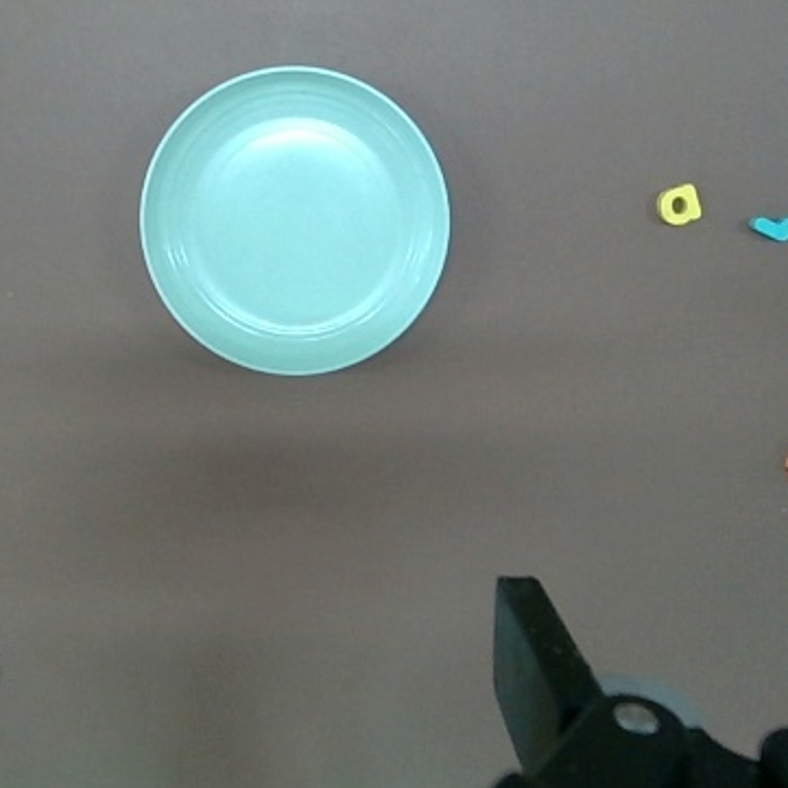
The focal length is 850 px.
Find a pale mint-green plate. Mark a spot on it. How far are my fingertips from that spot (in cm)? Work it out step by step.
Where the fingertips would meet: at (248, 595), depth: about 16.4 cm
Pale mint-green plate: at (291, 206), depth: about 55.4 cm
Ahead = object depth - fingertip depth = 55.4 - 16.4 = 39.0 cm
Right of the fingertips: about 0.4 cm
Down from the fingertips: about -10.8 cm
Total distance = sqrt(ahead^2 + right^2 + down^2) = sqrt(39.0^2 + 0.4^2 + (-10.8)^2) = 40.5 cm
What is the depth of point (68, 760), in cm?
62.4
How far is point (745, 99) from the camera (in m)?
0.550
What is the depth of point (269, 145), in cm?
54.8
